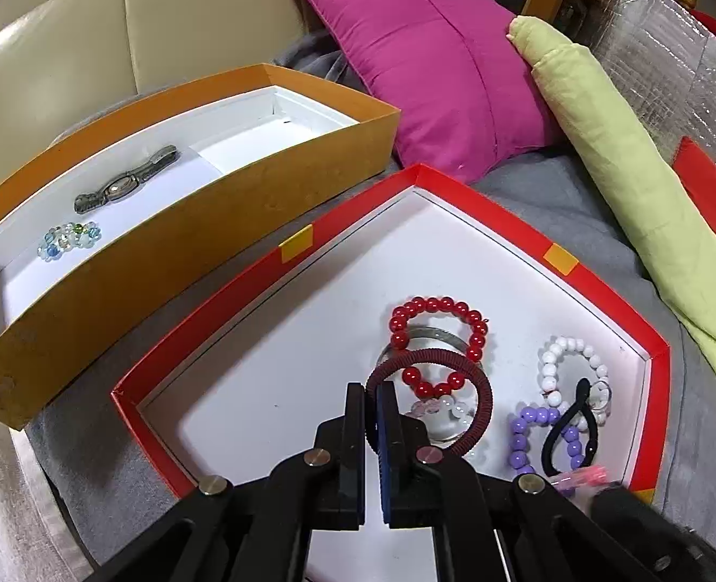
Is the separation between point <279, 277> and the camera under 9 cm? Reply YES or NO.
NO.
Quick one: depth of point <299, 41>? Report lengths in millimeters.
341 mm.
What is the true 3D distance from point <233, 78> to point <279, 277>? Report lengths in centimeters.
25.9 cm.
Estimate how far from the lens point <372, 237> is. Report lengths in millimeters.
224 mm.
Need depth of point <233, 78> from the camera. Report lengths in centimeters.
28.3 cm.
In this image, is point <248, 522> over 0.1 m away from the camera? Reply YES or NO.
NO.
